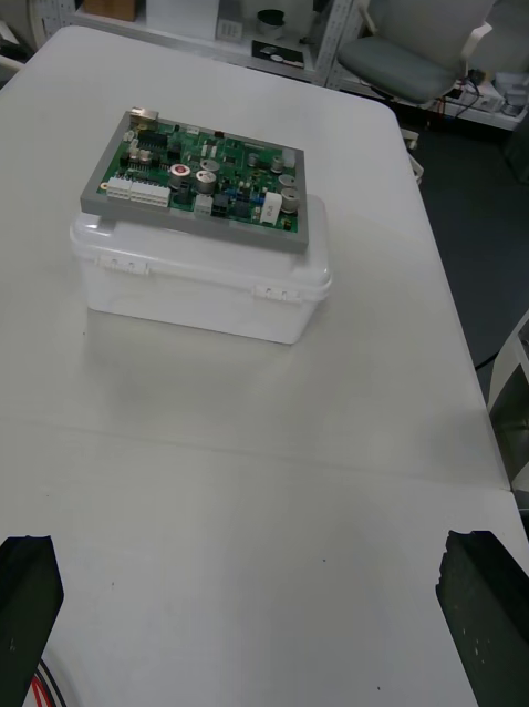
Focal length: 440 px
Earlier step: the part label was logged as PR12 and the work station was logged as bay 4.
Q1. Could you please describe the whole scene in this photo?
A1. A green circuit board in a grey tray-like frame rests on top of a translucent white plastic box on a white table. Two dark gripper fingers show at the lower edges of the view. Behind the table there are a grey chair and some shelving with assorted items.

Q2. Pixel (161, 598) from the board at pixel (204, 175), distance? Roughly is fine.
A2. 34 cm

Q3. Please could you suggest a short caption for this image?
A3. Electronics resting on a lidded container

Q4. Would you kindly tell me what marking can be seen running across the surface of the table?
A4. A faint straight seam line runs across the white tabletop.

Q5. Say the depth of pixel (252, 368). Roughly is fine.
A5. 47 cm

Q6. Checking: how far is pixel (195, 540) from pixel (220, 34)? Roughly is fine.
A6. 293 cm

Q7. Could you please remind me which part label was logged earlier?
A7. PR12

